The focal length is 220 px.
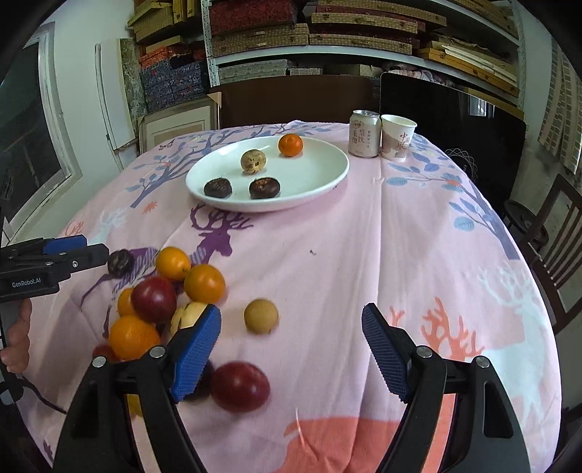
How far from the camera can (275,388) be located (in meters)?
0.139

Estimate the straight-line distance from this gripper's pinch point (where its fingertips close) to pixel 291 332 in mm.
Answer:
54

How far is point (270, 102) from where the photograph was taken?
101.6 centimetres

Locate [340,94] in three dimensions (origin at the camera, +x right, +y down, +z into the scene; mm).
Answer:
(244, -782, 929)

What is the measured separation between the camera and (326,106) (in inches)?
38.76

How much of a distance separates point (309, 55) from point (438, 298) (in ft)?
4.242

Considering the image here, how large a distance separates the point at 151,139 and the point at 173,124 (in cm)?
21.0

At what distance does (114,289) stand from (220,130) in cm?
56.5

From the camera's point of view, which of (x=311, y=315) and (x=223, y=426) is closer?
(x=223, y=426)

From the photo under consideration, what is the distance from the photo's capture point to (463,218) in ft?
0.798

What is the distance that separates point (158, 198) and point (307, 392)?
0.375 m

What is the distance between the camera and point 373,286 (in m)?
0.196

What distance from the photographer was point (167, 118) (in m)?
1.072

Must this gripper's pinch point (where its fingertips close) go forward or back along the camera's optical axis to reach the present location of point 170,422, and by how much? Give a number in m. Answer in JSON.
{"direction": "back", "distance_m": 0.090}

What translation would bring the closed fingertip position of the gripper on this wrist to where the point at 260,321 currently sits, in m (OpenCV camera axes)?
(-0.025, 0.019, 0.033)

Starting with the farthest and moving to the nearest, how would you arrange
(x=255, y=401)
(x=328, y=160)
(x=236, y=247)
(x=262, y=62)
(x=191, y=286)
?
(x=262, y=62)
(x=328, y=160)
(x=236, y=247)
(x=191, y=286)
(x=255, y=401)

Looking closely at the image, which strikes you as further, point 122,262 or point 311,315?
point 122,262

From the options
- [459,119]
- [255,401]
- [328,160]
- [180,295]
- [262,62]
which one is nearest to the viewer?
[255,401]

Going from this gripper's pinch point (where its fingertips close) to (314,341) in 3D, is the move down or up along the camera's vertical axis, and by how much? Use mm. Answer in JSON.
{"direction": "down", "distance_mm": 37}

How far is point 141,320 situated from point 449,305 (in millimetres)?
272

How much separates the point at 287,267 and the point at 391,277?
0.103 meters

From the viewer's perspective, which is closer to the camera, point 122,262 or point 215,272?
point 215,272

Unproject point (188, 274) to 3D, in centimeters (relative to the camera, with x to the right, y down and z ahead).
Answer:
(-9.3, 2.3, 18.4)

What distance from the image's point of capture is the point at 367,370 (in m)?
0.143

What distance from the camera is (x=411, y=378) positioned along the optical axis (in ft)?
0.200

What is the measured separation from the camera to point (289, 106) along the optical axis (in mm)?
1016

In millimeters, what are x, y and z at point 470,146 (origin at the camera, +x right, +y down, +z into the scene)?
(953, -542, 822)
